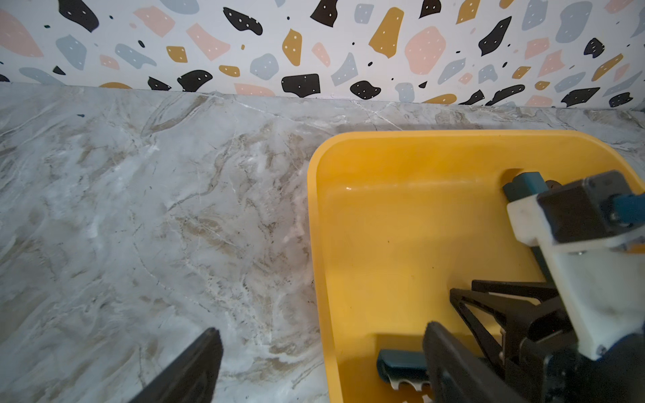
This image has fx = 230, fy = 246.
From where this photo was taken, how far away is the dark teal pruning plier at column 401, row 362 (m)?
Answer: 0.180 m
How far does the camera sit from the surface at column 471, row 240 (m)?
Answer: 0.256 m
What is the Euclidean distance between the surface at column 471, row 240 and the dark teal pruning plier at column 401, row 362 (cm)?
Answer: 15.5 cm
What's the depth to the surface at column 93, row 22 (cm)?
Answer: 24.8 cm
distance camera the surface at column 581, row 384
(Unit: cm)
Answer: 12.4 cm
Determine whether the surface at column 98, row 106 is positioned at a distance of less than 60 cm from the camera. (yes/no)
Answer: yes
